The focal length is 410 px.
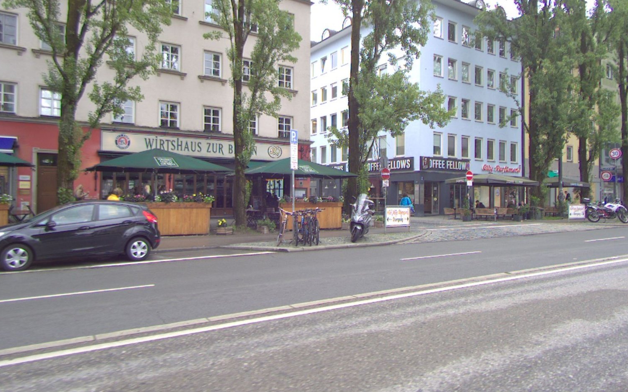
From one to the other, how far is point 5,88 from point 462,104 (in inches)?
1252

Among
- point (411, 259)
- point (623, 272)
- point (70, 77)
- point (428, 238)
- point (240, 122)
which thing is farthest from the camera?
point (240, 122)

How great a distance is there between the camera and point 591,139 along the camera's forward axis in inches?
1250

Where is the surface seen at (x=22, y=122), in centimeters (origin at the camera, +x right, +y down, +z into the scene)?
(-1293, -313, 1747)

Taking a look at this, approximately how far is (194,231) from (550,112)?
24.3 metres

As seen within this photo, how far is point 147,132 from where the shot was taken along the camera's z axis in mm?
20567

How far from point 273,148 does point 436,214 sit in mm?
13119

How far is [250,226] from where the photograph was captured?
1741 centimetres

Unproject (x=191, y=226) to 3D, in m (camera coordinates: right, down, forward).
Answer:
(-4.52, 1.07, 14.96)

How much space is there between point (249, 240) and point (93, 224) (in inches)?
188

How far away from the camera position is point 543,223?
21249 mm

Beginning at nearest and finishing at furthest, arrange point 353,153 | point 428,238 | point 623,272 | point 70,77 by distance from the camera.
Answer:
point 623,272 → point 70,77 → point 428,238 → point 353,153

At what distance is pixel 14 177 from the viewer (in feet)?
56.9

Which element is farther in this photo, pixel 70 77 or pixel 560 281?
pixel 70 77

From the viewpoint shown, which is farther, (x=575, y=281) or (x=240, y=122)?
(x=240, y=122)

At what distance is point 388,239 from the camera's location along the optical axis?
1431 centimetres

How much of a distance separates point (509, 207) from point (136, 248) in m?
24.4

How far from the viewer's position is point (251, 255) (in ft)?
34.5

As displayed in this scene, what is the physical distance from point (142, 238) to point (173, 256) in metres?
0.85

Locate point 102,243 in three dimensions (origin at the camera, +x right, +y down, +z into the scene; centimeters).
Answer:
(-491, 106, 932)

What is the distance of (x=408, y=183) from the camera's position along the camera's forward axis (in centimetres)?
3378

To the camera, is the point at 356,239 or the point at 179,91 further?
the point at 179,91

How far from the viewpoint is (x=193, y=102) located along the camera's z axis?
2184cm
